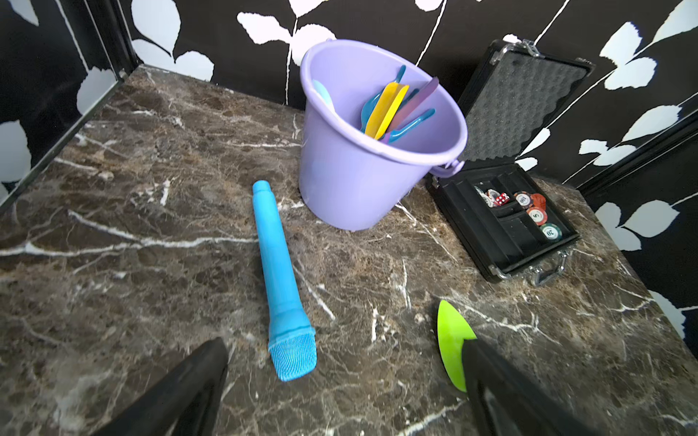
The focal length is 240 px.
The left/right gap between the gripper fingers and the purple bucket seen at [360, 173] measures eighteen millimetres right.
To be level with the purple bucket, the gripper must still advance one hundred eighty-nine millimetres.
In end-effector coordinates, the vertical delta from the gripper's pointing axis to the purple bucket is four millimetres up.
